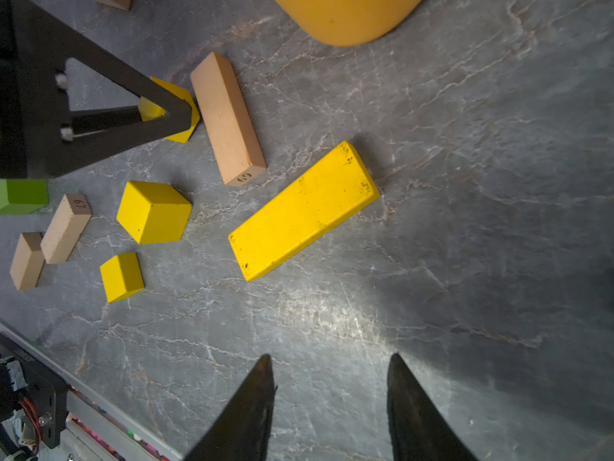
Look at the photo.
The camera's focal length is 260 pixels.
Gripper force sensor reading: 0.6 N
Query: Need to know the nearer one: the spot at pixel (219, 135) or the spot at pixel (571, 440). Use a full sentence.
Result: For the spot at pixel (219, 135) versus the spot at pixel (571, 440), closer to the camera is the spot at pixel (571, 440).
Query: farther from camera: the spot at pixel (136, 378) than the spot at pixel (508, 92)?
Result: Yes.
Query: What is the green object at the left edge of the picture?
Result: A green block.
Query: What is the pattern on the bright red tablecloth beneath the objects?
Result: The surface beneath the objects is not bright red but dark grey with a marble-like pattern.
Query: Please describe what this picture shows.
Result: The picture shows several coloured and plain blocks scattered on a dark grey, marble-patterned surface, with dark gripper parts visible at the edges.
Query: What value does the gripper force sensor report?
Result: 0.6 N.
